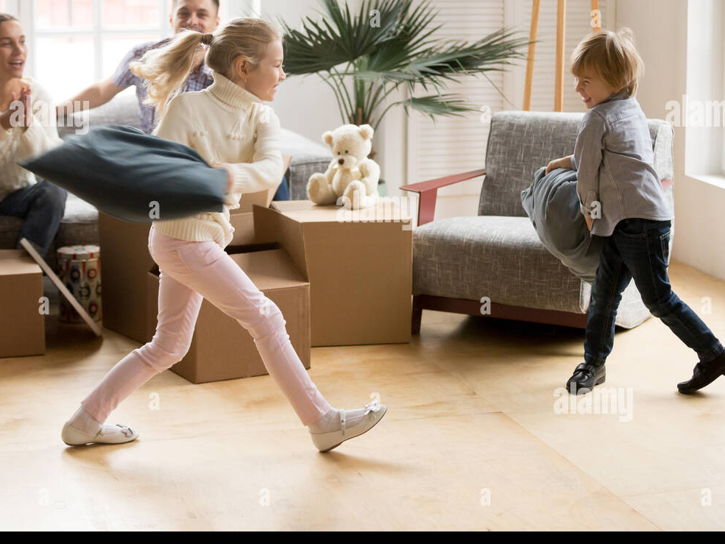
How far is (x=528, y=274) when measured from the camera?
12.9 feet

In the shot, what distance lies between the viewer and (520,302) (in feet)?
13.1

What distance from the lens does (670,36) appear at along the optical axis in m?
5.14

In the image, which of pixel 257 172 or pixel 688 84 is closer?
pixel 257 172

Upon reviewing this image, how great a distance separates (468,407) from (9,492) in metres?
1.34

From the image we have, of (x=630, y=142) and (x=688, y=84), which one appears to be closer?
(x=630, y=142)

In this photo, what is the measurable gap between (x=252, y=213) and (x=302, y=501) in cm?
156

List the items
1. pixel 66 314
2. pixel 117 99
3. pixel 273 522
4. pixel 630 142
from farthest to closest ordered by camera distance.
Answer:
1. pixel 117 99
2. pixel 66 314
3. pixel 630 142
4. pixel 273 522

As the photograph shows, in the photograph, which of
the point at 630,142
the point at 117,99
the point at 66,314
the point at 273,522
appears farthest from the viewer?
the point at 117,99

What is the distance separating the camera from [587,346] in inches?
142

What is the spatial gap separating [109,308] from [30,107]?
785 millimetres

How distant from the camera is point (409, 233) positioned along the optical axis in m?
3.99

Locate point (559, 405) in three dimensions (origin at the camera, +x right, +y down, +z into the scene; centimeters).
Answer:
(59, 40, 346)

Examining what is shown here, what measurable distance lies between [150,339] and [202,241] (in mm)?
1232

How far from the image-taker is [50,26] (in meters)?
5.47

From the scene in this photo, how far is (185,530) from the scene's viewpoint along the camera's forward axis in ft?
8.62

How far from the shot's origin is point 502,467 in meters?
2.99

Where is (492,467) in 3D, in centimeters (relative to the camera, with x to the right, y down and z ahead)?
(34, 51, 299)

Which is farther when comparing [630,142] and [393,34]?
[393,34]

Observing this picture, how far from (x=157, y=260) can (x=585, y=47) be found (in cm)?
139

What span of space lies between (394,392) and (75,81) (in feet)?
9.14

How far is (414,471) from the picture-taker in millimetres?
2957

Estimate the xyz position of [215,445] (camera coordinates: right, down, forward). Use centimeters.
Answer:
(-40, 48, 316)
